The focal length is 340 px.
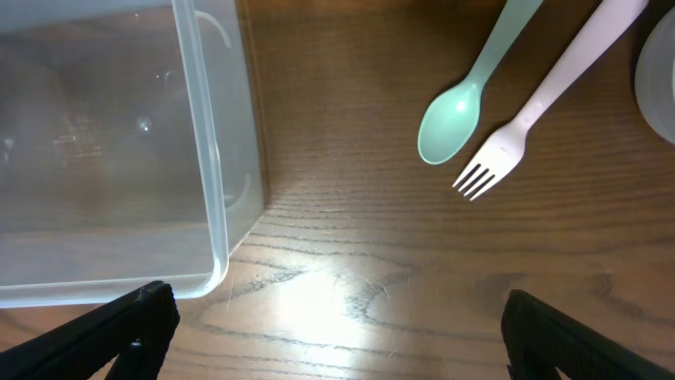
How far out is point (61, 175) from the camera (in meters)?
0.272

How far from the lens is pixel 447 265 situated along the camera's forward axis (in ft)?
0.818

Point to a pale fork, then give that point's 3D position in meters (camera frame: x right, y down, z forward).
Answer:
(527, 126), at (0.127, -0.041, 0.223)

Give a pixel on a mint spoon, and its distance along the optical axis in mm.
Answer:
[454, 120], 225 mm

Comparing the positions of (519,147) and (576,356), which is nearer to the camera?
(576,356)

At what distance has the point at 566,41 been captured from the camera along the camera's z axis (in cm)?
21.3

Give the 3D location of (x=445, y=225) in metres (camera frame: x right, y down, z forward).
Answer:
(0.079, 0.026, 0.244)

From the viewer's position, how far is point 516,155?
222mm

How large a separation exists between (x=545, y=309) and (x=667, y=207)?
225mm

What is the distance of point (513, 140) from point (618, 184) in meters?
0.078

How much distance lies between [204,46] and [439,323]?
0.266 meters

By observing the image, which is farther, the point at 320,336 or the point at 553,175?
the point at 320,336

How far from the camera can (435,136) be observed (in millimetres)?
230

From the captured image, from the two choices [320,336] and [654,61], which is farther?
[320,336]

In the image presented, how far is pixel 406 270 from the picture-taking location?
25.4cm

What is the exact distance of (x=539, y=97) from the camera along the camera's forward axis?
0.219 m

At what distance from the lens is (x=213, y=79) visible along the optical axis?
24.4 centimetres

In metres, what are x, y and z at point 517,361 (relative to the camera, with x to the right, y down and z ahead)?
(0.047, 0.045, 0.088)

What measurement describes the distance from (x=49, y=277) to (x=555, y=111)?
417 mm
